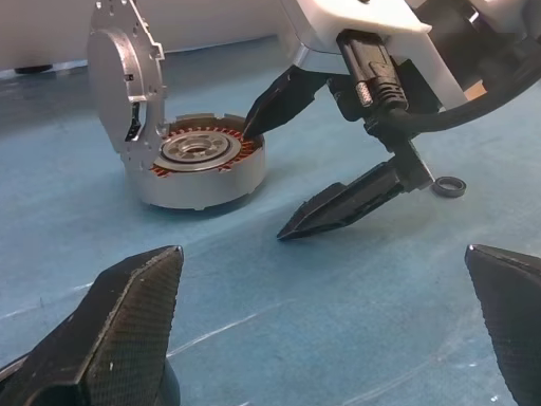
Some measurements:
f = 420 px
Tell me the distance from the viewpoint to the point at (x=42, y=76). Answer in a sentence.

The point at (x=42, y=76) appears at a camera distance of 571 mm.

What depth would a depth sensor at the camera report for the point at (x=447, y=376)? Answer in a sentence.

From the viewpoint of this photo, the point at (x=447, y=376) is 159 mm away.

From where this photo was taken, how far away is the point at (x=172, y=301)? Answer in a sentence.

From the lens, the point at (x=172, y=301) is about 96 mm away.

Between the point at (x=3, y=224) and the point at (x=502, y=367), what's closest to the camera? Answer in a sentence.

Between the point at (x=3, y=224) and the point at (x=502, y=367), the lens is nearest to the point at (x=502, y=367).

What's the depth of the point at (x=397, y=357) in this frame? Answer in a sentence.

The distance from the camera to the point at (x=397, y=357) is 168 mm.

